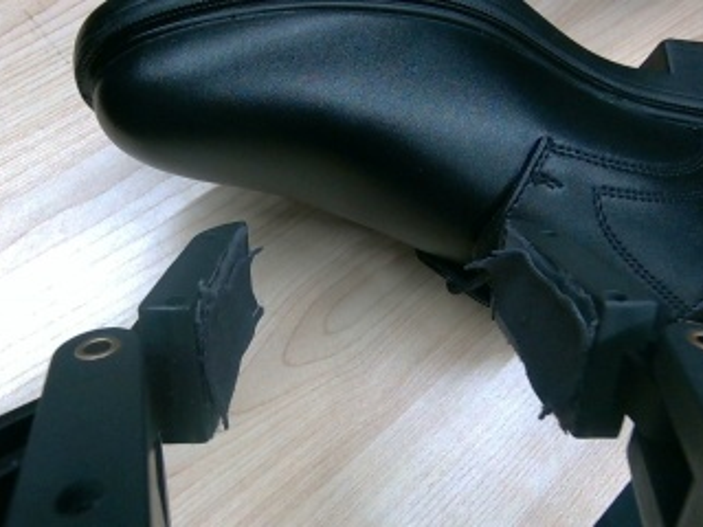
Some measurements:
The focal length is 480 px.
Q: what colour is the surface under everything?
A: It's a pale beige wood colour.
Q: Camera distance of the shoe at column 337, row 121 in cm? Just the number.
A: 11.8
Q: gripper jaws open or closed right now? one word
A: Open
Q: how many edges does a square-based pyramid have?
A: Eight edges
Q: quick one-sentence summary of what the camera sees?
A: A black shoe lies on its side on a wood-grain surface, with two gripper fingers with ragged dark pads in the foreground.
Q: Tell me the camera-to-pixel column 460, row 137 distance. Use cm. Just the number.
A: 12.2
